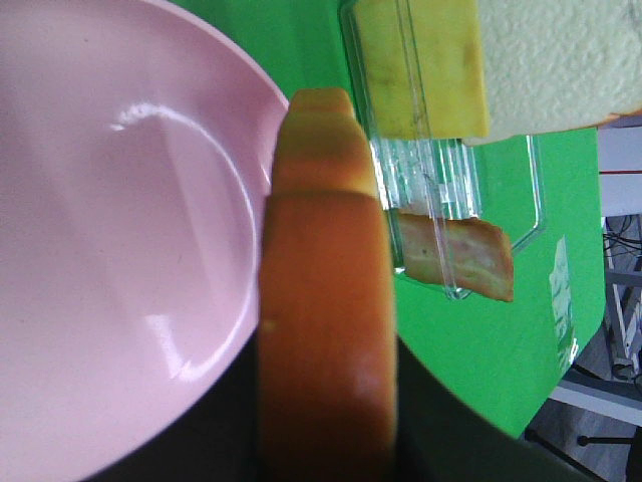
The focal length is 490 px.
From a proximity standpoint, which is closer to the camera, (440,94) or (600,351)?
(440,94)

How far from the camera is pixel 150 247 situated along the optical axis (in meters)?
0.21

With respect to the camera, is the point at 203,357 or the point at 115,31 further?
the point at 203,357

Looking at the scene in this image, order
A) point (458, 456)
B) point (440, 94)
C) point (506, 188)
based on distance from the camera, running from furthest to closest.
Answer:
point (506, 188)
point (440, 94)
point (458, 456)

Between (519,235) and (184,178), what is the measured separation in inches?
9.98

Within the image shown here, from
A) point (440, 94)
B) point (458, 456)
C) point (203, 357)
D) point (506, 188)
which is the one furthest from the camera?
point (506, 188)

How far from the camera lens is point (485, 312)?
1.380ft

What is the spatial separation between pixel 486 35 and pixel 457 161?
91mm

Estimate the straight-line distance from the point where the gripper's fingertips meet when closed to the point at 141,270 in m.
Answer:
0.11

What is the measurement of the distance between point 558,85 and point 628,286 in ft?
9.10

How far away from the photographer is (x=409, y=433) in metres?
0.07

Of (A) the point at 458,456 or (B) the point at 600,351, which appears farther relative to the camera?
(B) the point at 600,351

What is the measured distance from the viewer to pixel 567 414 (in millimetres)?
2404

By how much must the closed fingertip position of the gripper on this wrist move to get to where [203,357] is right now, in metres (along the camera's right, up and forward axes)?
(-0.052, -0.031, 0.104)

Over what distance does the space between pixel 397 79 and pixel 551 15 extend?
0.11m

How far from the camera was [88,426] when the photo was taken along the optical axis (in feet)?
0.63

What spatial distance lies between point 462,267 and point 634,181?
64.03 inches

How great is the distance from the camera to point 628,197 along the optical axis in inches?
64.19

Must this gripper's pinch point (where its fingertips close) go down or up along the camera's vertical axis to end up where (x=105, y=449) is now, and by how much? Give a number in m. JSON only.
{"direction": "down", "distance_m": 0.058}

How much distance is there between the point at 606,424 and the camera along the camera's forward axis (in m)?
2.75

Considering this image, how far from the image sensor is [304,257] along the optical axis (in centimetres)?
6.6

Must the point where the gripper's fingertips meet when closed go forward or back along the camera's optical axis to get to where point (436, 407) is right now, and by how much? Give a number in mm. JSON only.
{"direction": "back", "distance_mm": 43}

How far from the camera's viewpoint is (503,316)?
0.44m

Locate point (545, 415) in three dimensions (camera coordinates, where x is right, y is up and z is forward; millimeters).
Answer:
(1013, -878, 2240)

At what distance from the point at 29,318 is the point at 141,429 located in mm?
65

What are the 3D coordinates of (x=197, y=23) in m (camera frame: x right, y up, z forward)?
(-0.046, 0.074, 0.190)

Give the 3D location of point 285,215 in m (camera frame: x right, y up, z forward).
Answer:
(-0.005, 0.001, 0.070)
